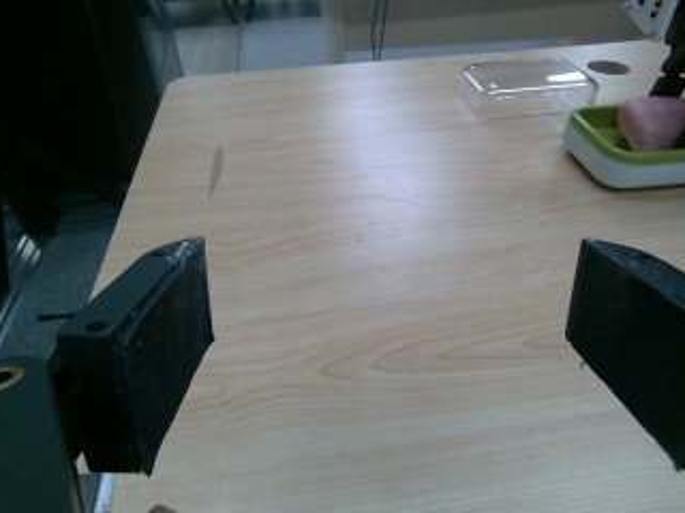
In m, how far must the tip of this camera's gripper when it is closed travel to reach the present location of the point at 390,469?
0.144

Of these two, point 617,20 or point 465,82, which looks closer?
point 465,82

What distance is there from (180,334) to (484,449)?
0.185m

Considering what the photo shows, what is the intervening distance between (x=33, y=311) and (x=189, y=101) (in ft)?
3.366

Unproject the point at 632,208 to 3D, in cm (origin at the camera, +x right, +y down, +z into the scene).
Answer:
(22.5, -3.7, 35.7)

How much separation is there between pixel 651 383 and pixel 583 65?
0.617 metres

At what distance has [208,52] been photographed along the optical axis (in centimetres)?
273.9

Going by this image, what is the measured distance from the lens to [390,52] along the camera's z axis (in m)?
1.608

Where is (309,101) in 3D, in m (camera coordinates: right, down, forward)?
(-0.038, -0.177, 0.530)

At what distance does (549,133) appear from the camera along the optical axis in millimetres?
452

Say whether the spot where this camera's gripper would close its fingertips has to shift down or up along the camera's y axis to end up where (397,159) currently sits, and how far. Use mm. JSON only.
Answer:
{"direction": "up", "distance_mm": 91}

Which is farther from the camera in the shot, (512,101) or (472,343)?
(512,101)

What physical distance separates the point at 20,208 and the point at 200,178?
128.1 centimetres

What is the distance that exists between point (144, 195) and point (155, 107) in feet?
4.066

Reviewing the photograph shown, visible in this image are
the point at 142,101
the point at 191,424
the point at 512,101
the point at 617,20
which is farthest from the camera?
the point at 617,20

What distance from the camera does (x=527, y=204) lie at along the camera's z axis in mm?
367

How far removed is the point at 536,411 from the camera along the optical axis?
0.235 m

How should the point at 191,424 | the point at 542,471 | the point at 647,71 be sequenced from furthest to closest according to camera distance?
the point at 647,71
the point at 191,424
the point at 542,471

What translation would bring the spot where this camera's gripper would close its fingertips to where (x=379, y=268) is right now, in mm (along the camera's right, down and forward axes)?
(16, 6, 207)

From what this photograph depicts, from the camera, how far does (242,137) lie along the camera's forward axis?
0.471m

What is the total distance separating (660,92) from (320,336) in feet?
1.226

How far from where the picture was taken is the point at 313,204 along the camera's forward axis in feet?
1.245

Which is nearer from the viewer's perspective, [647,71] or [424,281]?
[424,281]

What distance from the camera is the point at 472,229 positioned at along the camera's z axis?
0.346 m

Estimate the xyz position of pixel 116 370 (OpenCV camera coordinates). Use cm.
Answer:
(-3.2, 1.6, 6.6)

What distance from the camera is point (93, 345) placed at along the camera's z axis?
0.212 ft

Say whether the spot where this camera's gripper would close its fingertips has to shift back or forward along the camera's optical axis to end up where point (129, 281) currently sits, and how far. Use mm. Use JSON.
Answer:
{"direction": "back", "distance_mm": 32}
